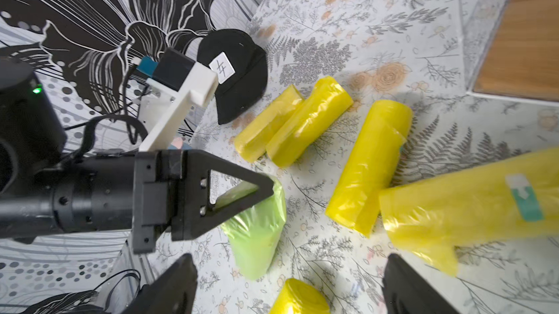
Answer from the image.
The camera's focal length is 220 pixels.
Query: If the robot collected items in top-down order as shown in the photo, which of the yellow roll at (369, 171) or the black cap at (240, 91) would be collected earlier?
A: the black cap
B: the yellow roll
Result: A
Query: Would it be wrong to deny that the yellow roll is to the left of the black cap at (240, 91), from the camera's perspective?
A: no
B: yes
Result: A
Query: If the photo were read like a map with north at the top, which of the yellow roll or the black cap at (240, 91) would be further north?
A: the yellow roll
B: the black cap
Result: B
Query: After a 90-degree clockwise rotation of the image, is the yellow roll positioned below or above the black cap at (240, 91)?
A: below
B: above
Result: A
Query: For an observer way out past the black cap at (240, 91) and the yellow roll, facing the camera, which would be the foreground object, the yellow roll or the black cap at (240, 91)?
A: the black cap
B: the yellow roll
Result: A
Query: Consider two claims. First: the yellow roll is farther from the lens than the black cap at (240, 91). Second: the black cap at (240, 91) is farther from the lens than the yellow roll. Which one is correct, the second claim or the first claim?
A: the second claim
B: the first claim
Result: A
